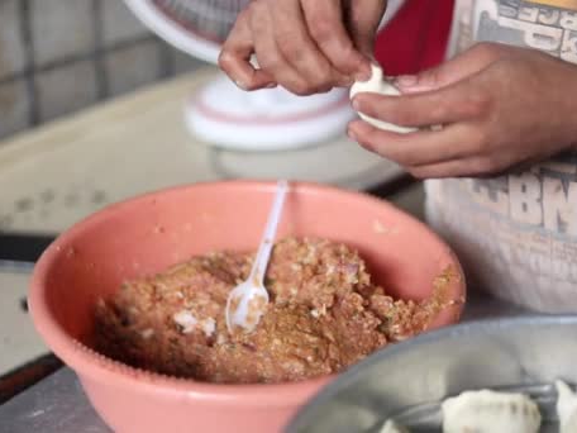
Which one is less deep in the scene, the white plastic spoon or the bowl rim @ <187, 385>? the bowl rim
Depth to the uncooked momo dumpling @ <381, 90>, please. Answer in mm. 1150 millimetres
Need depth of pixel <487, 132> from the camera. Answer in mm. 1091 millimetres
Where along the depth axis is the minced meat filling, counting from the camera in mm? 1160 millimetres
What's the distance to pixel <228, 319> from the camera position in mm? 1241 millimetres
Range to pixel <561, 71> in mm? 1098 millimetres
